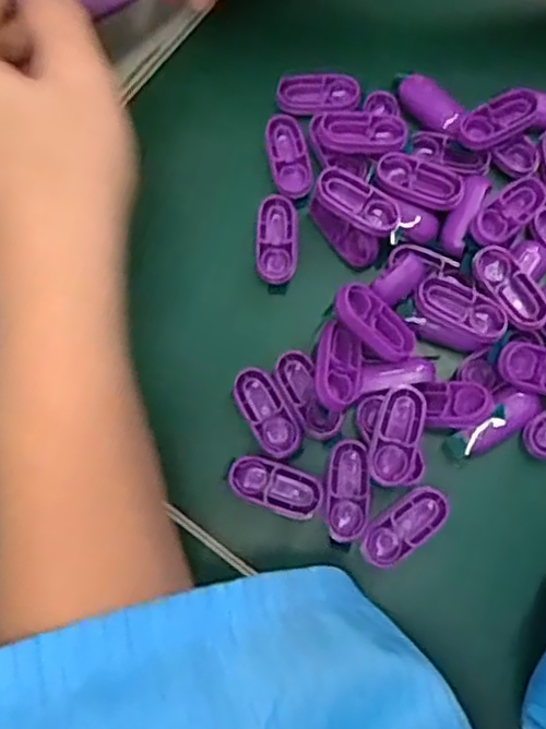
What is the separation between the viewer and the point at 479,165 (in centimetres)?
28.1

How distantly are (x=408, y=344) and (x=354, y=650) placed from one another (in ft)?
0.340

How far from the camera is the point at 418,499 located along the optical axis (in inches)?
10.33

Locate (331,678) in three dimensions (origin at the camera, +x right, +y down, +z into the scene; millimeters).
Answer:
(17, 83, 214)

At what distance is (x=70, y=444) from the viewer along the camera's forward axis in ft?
0.704

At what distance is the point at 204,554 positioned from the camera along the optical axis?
0.901 feet

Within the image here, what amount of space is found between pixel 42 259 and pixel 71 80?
55mm

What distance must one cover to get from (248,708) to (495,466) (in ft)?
0.424

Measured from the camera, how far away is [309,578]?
231 mm

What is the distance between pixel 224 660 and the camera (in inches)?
8.01

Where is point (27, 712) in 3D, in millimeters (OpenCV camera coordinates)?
(-57, 79, 190)

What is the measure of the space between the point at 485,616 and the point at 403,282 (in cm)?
12.2

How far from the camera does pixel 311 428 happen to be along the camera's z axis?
269mm

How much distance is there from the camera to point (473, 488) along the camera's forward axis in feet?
0.918

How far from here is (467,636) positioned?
0.887 feet

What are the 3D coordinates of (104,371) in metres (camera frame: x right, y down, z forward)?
(-0.048, 0.000, 0.220)
